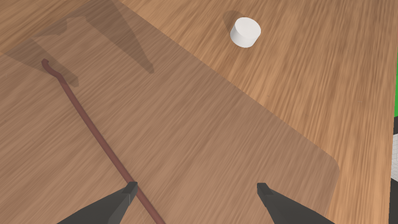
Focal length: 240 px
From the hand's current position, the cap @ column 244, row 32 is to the right.
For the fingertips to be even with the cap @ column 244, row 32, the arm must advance 19.3 cm.
